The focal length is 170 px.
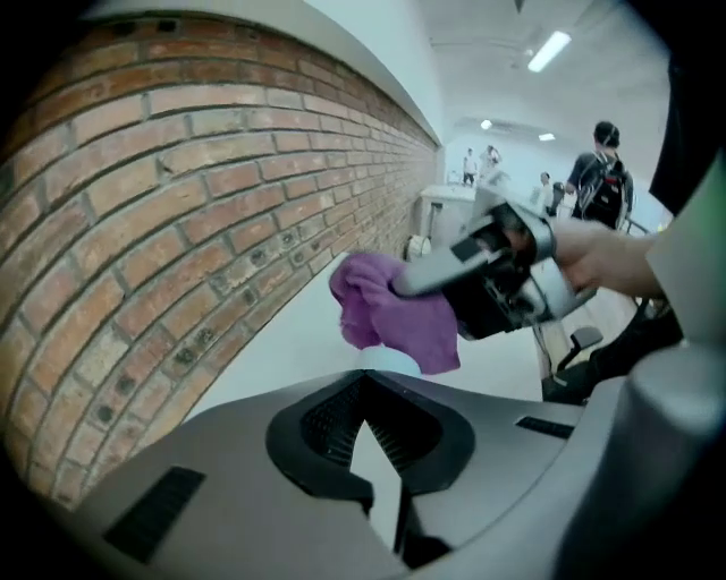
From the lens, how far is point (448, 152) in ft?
8.85

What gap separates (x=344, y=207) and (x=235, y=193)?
402mm

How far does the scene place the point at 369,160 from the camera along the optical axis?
679mm

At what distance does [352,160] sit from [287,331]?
0.64m

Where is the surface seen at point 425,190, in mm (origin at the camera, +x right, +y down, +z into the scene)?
(747, -1136, 1761)

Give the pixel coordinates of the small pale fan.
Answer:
[390, 358]

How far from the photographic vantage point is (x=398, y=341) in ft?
0.43

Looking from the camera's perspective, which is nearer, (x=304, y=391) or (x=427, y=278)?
(x=304, y=391)

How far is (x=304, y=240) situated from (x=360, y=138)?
0.52 metres

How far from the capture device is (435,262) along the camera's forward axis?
125 mm

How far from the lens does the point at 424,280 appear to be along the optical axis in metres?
0.12

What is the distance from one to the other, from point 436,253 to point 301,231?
41.0 cm

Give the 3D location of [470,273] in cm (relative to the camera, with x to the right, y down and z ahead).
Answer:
(8.3, -1.2, 11.8)

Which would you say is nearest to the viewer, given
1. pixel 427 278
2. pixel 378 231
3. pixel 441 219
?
pixel 427 278

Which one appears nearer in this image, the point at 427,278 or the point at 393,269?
the point at 427,278

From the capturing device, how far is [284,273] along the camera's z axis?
423 mm

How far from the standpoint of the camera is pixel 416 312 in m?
0.13

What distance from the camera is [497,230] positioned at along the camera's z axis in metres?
0.12
